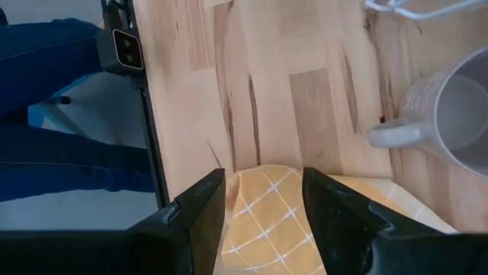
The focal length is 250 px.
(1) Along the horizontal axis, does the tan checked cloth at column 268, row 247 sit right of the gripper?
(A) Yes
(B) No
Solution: (A) Yes
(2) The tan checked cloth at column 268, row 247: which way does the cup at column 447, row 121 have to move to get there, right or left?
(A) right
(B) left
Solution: (B) left
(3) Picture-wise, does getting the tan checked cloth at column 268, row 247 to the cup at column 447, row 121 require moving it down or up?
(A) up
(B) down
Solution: (A) up
